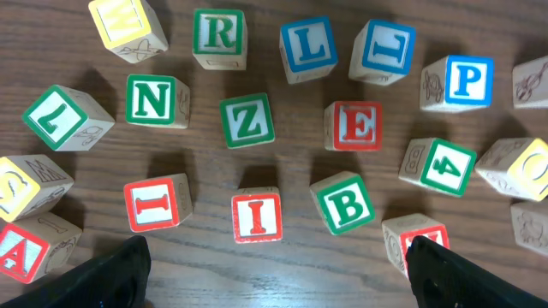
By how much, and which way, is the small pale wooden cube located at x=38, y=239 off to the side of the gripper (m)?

left 0.144

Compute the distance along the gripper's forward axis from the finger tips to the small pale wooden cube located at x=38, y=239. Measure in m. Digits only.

0.057

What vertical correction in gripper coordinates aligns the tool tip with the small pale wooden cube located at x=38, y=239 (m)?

down 0.048

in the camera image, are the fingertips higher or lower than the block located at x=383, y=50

lower

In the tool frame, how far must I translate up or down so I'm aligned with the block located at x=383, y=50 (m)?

up 0.055

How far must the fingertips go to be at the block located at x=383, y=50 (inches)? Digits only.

5.5

